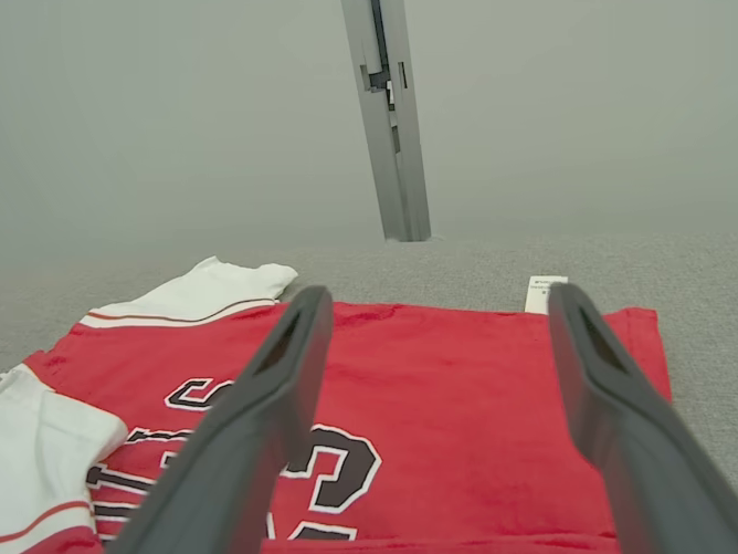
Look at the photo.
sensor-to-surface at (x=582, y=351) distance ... 8.7 cm
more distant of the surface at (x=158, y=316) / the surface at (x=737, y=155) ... The surface at (x=737, y=155)
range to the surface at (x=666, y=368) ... 30.2 cm
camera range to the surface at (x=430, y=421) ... 29.4 cm
